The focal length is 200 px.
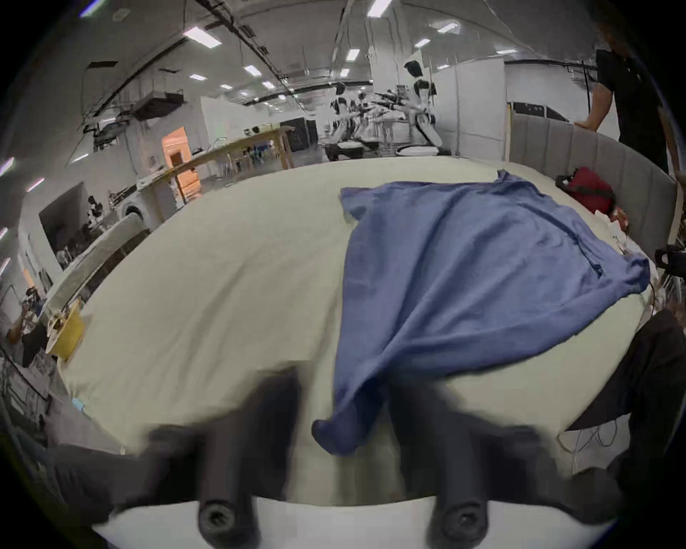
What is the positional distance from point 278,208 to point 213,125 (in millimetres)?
7438

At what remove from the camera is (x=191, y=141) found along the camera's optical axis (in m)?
4.359

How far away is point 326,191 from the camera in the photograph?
1.665 ft

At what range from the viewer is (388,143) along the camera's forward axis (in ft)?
12.565

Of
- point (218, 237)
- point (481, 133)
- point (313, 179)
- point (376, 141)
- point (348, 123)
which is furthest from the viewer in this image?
point (376, 141)

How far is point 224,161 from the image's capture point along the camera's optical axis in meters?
5.166

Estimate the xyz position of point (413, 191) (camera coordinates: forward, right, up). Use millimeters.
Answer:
(384, 147, 175)

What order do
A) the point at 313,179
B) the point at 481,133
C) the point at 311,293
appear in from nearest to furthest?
the point at 311,293
the point at 313,179
the point at 481,133

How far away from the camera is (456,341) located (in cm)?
15.2

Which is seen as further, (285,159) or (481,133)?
(481,133)

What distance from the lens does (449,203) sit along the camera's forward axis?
0.326 meters

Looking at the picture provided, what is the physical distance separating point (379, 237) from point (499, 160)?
3013 mm

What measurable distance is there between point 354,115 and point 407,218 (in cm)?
375.5

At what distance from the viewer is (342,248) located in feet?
0.875

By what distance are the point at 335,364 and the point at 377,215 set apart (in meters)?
0.238

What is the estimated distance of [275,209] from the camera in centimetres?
44.5

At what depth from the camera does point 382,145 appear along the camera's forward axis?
4024mm

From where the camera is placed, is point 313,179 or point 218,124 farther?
point 218,124

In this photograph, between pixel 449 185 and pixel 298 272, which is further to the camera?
pixel 449 185

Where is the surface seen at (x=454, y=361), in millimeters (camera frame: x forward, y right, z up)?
(144, 93, -73)

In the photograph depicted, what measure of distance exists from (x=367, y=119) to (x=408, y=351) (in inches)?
204.10

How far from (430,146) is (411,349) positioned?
2.817 metres

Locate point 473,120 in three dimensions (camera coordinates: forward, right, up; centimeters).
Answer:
(200.8, 192.4, 228.0)
